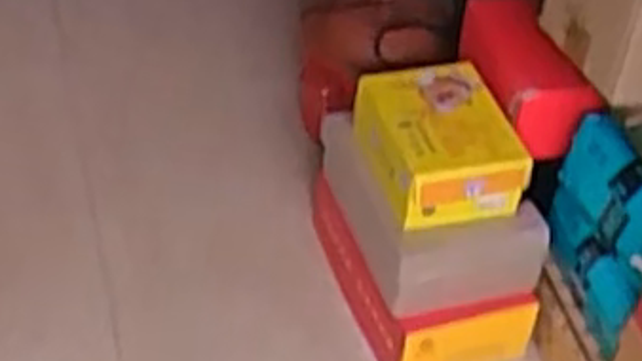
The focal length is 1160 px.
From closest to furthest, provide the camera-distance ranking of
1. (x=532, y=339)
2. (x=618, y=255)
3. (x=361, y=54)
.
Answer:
(x=618, y=255), (x=532, y=339), (x=361, y=54)

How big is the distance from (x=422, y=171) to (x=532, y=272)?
199mm

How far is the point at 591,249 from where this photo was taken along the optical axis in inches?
53.94

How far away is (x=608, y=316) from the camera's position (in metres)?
1.37

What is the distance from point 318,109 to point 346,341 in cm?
34.3

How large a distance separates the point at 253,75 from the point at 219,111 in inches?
3.26

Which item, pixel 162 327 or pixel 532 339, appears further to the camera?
pixel 162 327

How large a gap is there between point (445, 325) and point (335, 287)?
0.724 ft

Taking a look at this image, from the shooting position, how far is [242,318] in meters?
1.63

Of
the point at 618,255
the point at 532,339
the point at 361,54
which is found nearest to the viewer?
the point at 618,255

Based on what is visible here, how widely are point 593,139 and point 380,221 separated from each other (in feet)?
0.89

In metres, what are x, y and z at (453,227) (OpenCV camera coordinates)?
(0.156, 0.055, 1.378)

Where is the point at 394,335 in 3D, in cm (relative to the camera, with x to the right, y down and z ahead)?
(8.9, 18.7, 141.8)

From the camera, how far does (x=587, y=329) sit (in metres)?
1.42

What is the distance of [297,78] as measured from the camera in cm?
170.9

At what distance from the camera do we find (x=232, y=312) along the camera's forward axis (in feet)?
5.40

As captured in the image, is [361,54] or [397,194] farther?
[361,54]

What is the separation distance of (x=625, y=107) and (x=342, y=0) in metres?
0.53

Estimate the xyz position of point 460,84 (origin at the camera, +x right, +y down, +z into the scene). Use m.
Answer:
(0.171, -0.118, 1.420)

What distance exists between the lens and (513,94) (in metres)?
1.41

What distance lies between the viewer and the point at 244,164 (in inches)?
71.17

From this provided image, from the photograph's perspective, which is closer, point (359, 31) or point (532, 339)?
point (532, 339)

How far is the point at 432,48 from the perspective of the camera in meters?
1.60
